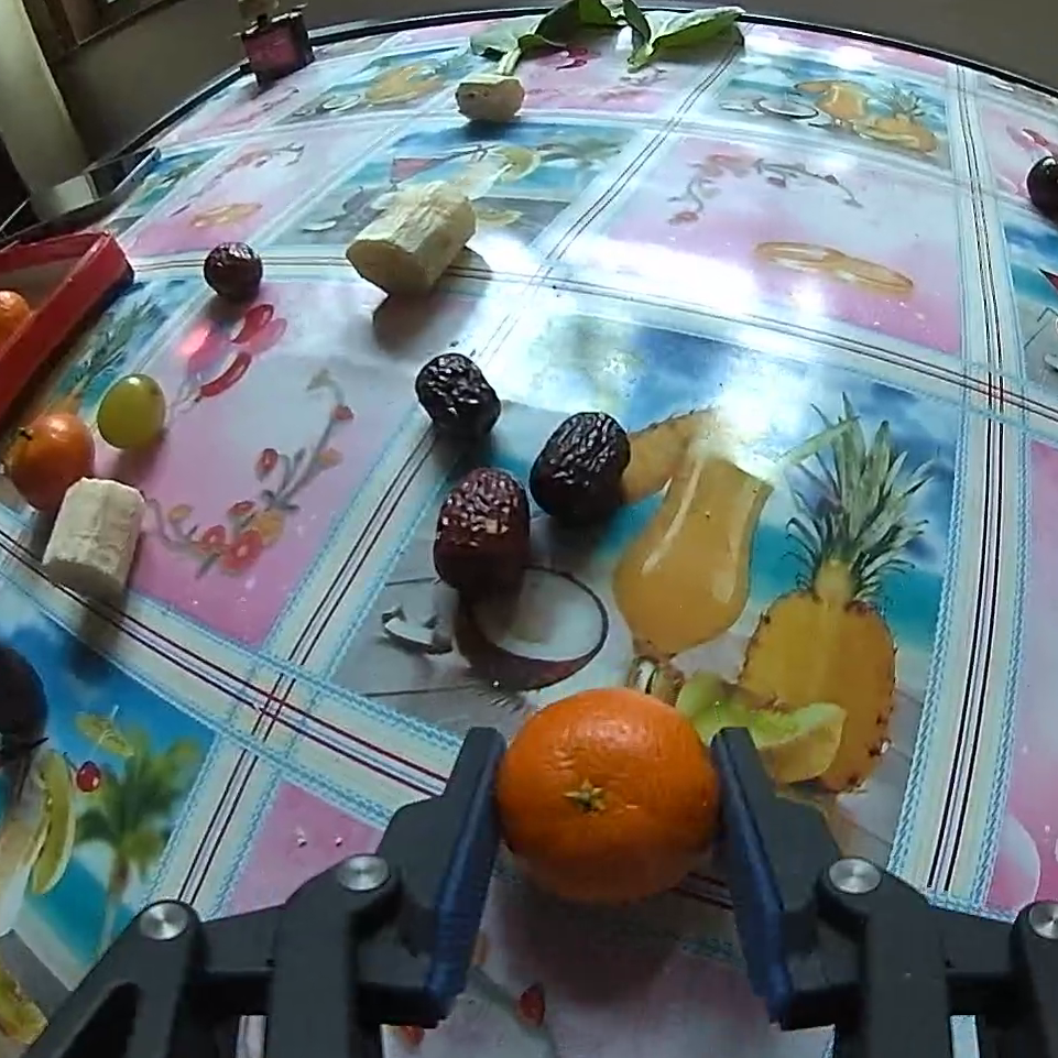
Query: Would cropping away the left half of this picture keep the small bottle at (277, 41) in view?
Result: no
Query: If a person described the orange at (608, 791) as being to the left of the small bottle at (277, 41) here, did they get it right?
Result: no
Query: Under the rule 'ignore the orange at (608, 791) unless it is the nearer of it and the small bottle at (277, 41) to the lens', is the orange at (608, 791) ignored?
Result: no
Query: Trimming the image from the top edge downward, which of the small bottle at (277, 41) or the orange at (608, 791) stays visible longer?
Result: the orange
